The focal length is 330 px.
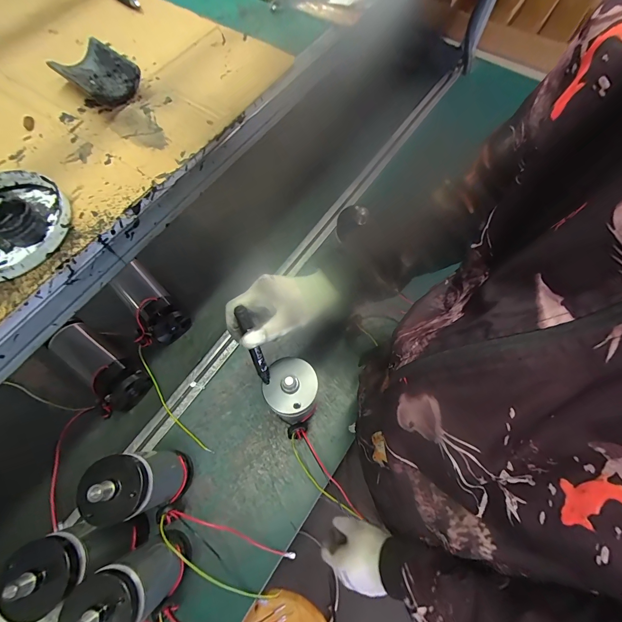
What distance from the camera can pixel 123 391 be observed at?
0.60m

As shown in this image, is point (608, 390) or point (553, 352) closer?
point (608, 390)

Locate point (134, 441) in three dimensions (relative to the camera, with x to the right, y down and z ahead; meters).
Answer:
(-0.341, 0.253, 0.630)

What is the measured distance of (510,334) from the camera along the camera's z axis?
21.6 cm

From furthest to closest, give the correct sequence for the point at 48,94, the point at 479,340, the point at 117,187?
the point at 48,94
the point at 117,187
the point at 479,340

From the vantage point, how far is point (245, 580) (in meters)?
0.55

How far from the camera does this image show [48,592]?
375 millimetres

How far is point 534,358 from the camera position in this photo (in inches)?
7.87

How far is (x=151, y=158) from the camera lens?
35.9 centimetres

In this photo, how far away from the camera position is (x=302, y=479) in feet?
1.97

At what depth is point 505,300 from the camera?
0.764 feet

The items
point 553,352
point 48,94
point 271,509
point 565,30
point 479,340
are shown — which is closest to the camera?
point 553,352

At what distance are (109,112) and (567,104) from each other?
456mm

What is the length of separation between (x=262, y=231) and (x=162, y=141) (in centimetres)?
59.4

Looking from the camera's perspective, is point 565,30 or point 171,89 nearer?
point 171,89

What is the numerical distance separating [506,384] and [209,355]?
59.5cm

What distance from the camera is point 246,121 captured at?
40.5 cm

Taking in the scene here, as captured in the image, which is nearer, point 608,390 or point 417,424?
point 608,390

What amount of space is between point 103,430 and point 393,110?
136.2cm

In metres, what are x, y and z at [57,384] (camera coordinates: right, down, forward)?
(-0.529, 0.153, 0.678)

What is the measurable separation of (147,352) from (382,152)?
794 mm

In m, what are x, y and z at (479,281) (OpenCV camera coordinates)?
(0.160, -0.028, 0.308)

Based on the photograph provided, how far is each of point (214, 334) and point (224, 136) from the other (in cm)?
42.7
